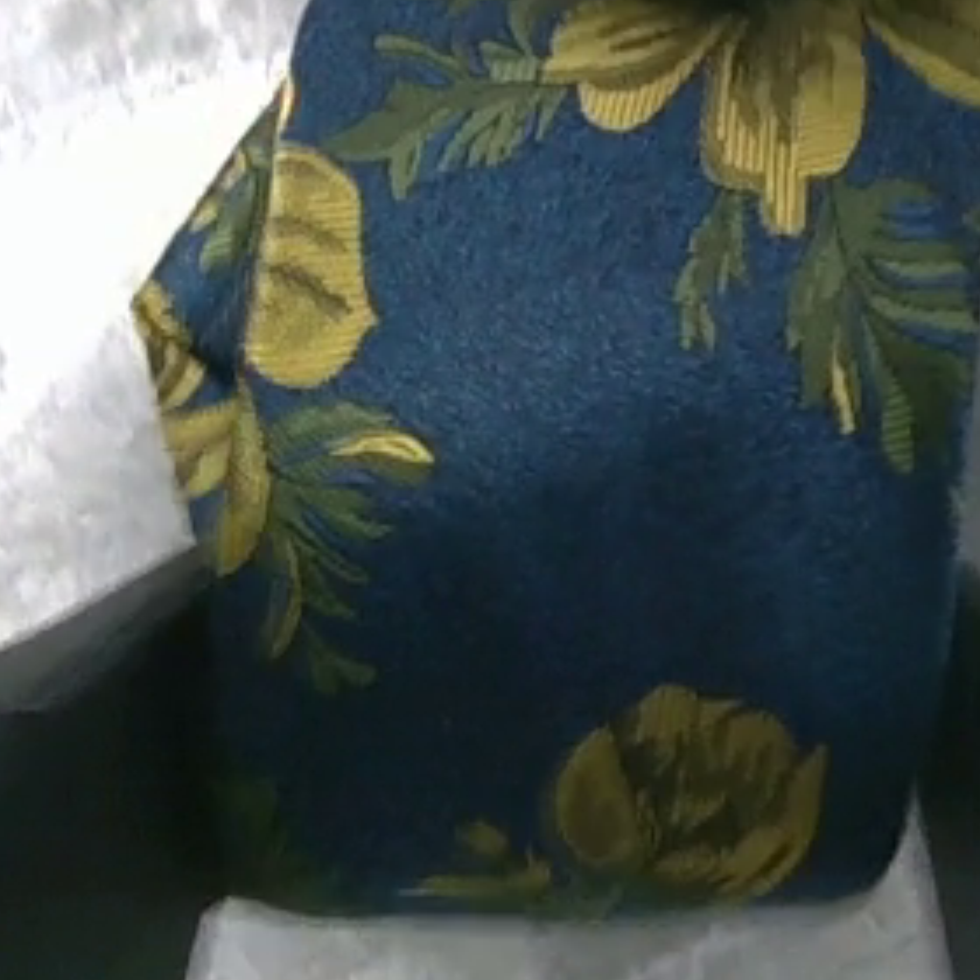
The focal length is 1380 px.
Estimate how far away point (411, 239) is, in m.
0.111
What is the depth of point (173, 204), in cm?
14.8
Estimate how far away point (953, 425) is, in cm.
11.0
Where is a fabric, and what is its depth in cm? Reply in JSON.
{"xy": [561, 320], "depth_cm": 11.0}
